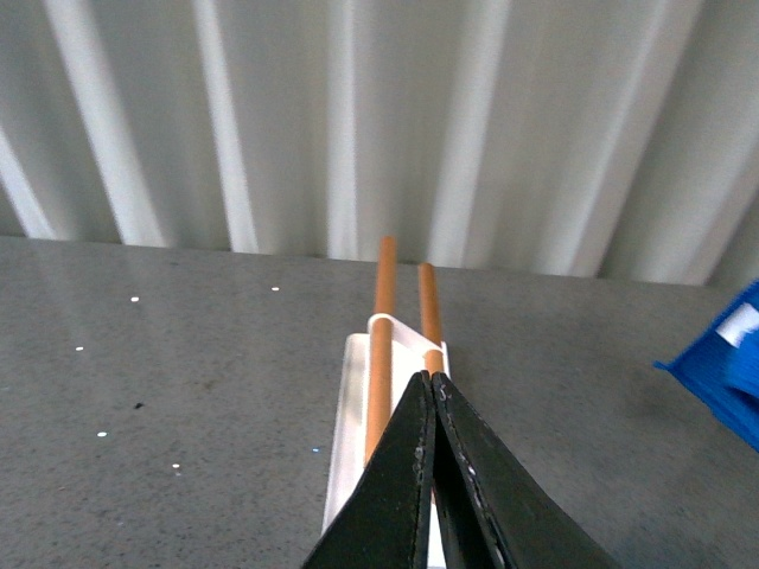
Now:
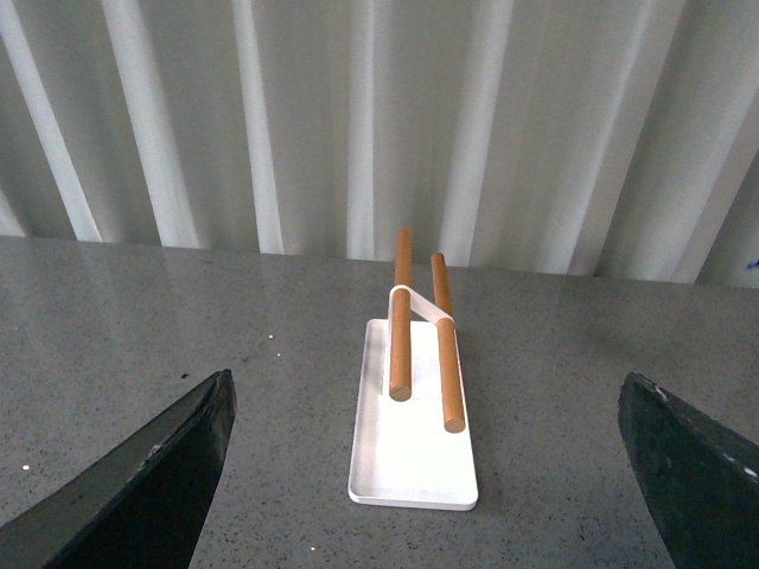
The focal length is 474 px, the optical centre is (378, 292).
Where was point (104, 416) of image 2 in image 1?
[41, 460]
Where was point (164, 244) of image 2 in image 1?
[125, 243]
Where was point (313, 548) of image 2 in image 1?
out of view
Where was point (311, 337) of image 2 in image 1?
[284, 355]
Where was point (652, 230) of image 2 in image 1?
[662, 228]
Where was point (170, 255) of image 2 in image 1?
[131, 256]
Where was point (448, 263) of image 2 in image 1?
[439, 266]
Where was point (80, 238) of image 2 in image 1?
[30, 236]
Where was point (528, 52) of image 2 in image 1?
[531, 29]
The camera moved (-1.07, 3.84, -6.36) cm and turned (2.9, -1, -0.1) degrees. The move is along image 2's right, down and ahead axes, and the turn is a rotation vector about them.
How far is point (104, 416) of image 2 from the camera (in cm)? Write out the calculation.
Match in image 1: (41, 460)
Lens distortion: small
With the camera's turn undone = (41, 460) rotated by (-2.9, 1, 0.1) degrees = (47, 485)
Shift in y = 485 - 416 = 69 px
Pixels from centre = 485 - 292 = 193 px
Depth = (focal length · move down - pixels from centre · move ahead) / shift = (474 · 3.84 - 193 · (-6.36)) / 69 = (1820.16 - (-1227.48)) / 69 = 3047.64 / 69 = 44.2 cm
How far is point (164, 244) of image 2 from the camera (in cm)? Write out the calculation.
Match in image 1: (125, 243)
Lens distortion: small
With the camera's turn undone = (125, 243) rotated by (-2.9, 1, 0.1) degrees = (137, 267)
Shift in x = 137 - 164 = -27 px
Pixels from centre = 137 - 378 = -241 px
Depth = (focal length · move right - pixels from centre · move ahead) / shift = (474 · (-1.07) - (-241) · (-6.36)) / (-27) = (-507.18 - 1532.76) / (-27) = -2039.94 / (-27) = 75.6 cm
